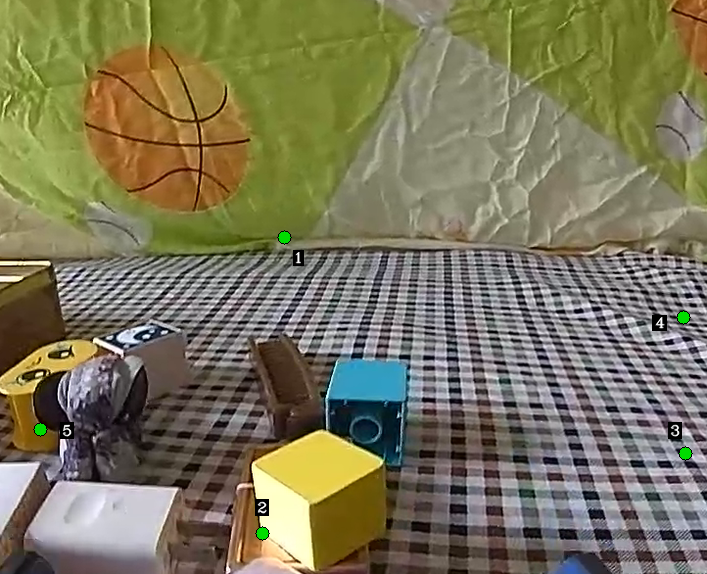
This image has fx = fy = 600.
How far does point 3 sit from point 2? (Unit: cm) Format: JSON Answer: {"estimate_cm": 19.3}
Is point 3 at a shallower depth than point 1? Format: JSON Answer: {"estimate": true}
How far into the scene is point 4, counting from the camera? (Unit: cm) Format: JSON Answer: {"estimate_cm": 41.0}
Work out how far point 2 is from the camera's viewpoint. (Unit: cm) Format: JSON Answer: {"estimate_cm": 17.0}
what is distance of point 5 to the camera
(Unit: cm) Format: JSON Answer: {"estimate_cm": 23.8}
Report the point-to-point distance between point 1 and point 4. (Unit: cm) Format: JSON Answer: {"estimate_cm": 34.9}
